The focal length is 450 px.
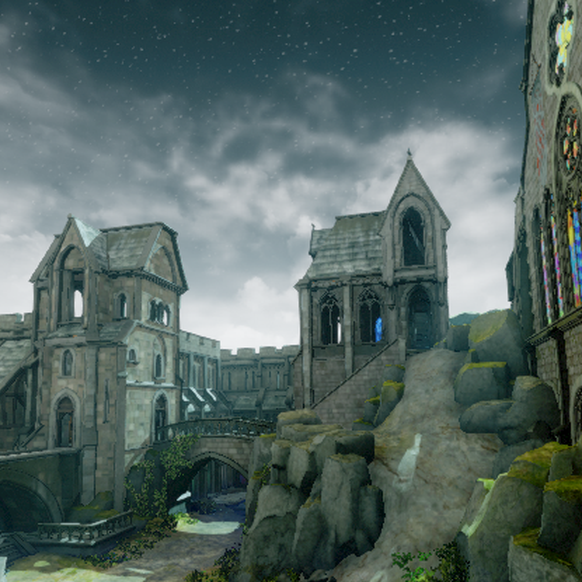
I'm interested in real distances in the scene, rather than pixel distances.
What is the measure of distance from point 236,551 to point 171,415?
14.3 metres

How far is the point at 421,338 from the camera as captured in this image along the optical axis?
1698 inches

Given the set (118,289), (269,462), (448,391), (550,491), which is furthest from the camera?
(118,289)

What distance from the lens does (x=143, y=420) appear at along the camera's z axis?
3344 cm

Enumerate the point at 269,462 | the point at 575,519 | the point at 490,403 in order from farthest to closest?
the point at 269,462, the point at 490,403, the point at 575,519

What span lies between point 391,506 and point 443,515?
214 centimetres

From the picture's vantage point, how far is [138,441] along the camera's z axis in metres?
32.5

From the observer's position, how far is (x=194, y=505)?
119 ft

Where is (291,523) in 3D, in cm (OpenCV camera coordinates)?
(0, 1079, 1960)

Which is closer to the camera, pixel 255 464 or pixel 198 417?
pixel 255 464

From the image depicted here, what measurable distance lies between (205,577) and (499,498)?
51.4ft

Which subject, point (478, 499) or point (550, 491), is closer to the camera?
point (550, 491)

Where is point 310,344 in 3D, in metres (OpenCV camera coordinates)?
(1.62, 4.30, 34.98)

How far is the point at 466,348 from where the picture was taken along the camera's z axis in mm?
27542

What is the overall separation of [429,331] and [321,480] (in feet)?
81.0

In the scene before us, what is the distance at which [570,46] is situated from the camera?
1864 cm

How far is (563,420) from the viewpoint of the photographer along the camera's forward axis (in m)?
18.2

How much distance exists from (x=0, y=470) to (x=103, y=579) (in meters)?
8.34

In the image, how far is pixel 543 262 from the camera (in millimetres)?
23851

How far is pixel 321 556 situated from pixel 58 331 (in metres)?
26.2

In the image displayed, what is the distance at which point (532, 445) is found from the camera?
52.6ft

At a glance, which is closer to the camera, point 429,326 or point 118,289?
point 118,289

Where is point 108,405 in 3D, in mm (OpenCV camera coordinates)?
(-12787, 8269, 32096)
